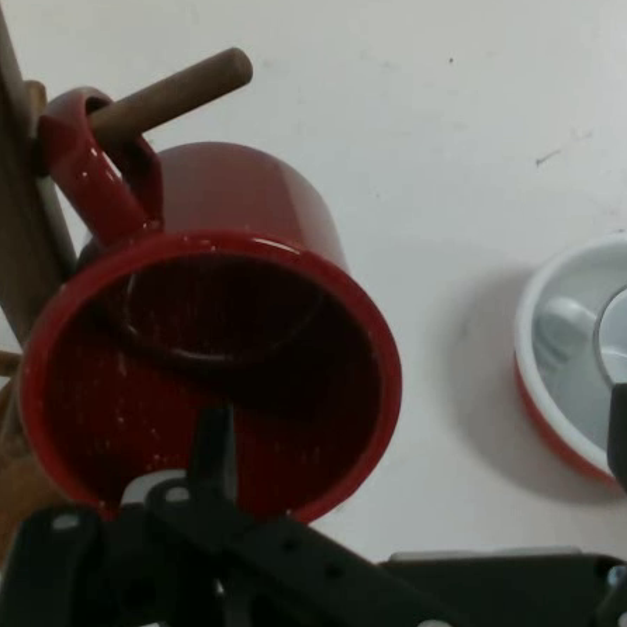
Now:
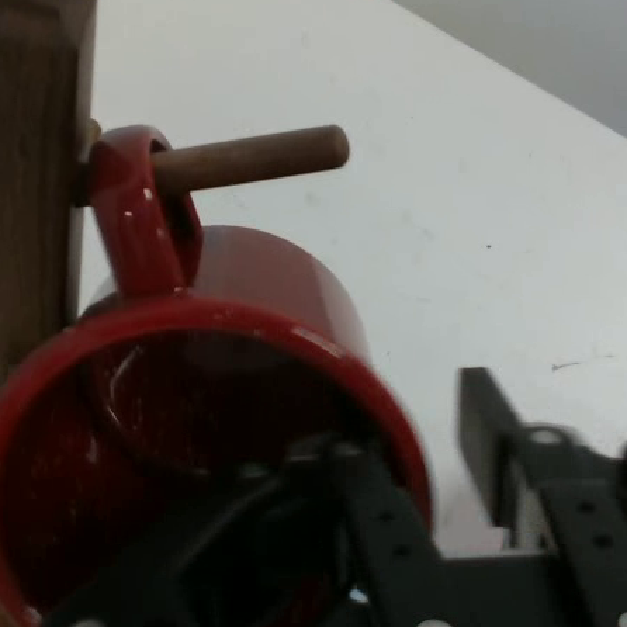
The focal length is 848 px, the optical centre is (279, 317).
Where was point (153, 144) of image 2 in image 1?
[89, 105]
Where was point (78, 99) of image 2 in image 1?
[11, 96]
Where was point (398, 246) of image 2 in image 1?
[363, 89]
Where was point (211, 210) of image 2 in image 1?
hidden
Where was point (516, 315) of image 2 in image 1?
[491, 123]
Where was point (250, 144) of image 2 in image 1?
[167, 85]
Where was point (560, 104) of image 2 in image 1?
out of view
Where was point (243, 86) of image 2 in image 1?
out of view
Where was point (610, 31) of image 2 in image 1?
out of view
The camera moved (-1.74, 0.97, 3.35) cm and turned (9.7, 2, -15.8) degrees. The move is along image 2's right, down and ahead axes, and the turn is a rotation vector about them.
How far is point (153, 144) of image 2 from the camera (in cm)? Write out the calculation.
Match in image 1: (89, 105)
Lens distortion: small
With the camera's turn undone = (89, 105) rotated by (-9.7, -2, 15.8) degrees = (109, 204)
Parallax in y = 204 - 144 = 60 px
Pixels from centre = 204 - 317 = -113 px
Depth = (focal length * move down - pixels from centre * move ahead) / parallax = (848 * 0.97 - (-113) * 3.35) / 60 = (822.56 - (-378.55)) / 60 = 1201.11 / 60 = 20.0 cm
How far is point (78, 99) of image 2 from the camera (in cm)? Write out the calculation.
Match in image 1: (11, 96)
Lens distortion: small
With the camera's turn undone = (11, 96) rotated by (-9.7, -2, 15.8) degrees = (38, 175)
Parallax in y = 175 - 99 = 76 px
Pixels from centre = 175 - 317 = -142 px
Depth = (focal length * move down - pixels from centre * move ahead) / parallax = (848 * 0.97 - (-142) * 3.35) / 76 = (822.56 - (-475.7)) / 76 = 1298.26 / 76 = 17.1 cm
